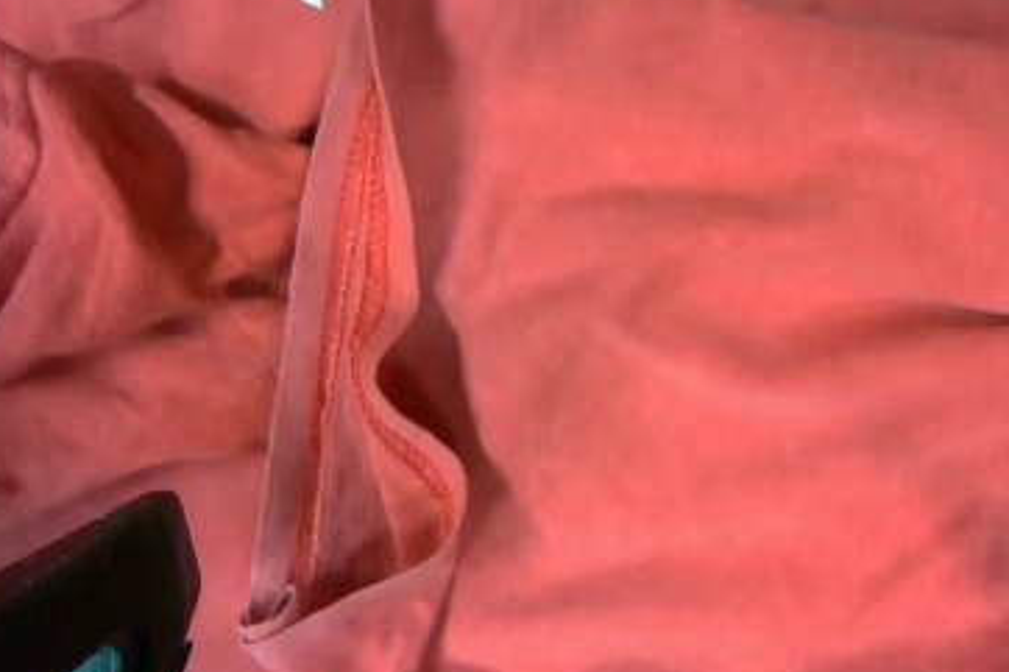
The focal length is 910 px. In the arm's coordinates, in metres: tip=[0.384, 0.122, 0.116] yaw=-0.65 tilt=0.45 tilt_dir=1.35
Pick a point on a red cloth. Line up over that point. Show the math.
Red cloth: pixel (661, 294)
Where the gripper would land: (741, 354)
Offset right in the image ≈ -0.017 m
Offset up in the image ≈ 0.013 m
Image right, in the arm's axes = (cos(yaw), sin(yaw)) = (cos(-0.65), sin(-0.65)) = (0.796, -0.605)
Image up, in the arm's axes = (-sin(yaw), cos(yaw)) = (0.605, 0.796)
Move = offset right · image right + offset up · image up = -0.017 · (0.796, -0.605) + 0.013 · (0.605, 0.796) = (-0.006, 0.021) m
Target = tip + move = (0.384, 0.122) + (-0.006, 0.021) = (0.378, 0.143) m
Distance to move = √((-0.006)² + 0.021²) = 0.022 m
Lined up before moving (within 0.02 m)? 0.022 ≥ 0.02, so no
